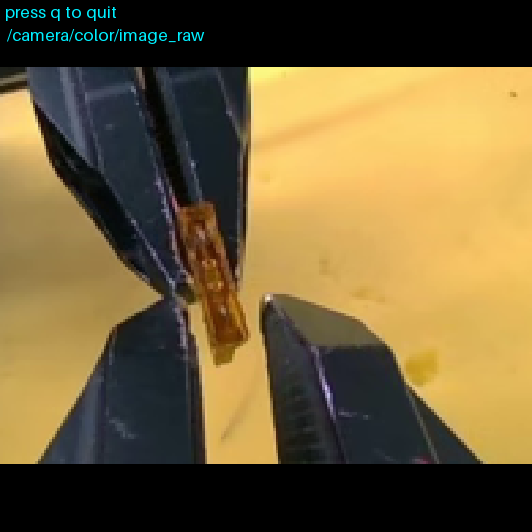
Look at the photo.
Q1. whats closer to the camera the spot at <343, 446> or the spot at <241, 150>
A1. The spot at <343, 446> is nearer the lens.

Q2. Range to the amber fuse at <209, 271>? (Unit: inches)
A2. Maybe 4 inches.

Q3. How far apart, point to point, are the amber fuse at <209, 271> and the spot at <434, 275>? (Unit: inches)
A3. It comes to 7 inches.

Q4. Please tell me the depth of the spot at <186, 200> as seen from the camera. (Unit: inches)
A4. I'd estimate 4 inches.

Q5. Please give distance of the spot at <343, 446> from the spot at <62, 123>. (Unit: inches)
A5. They're about 3 inches apart.

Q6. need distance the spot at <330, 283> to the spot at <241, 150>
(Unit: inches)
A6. My estimate is 7 inches.

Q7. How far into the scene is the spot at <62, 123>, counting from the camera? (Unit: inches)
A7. Its depth is about 5 inches.

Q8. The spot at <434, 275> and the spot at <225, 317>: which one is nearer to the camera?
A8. The spot at <225, 317>, I think.

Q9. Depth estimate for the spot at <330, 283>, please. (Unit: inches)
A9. I'd estimate 11 inches.

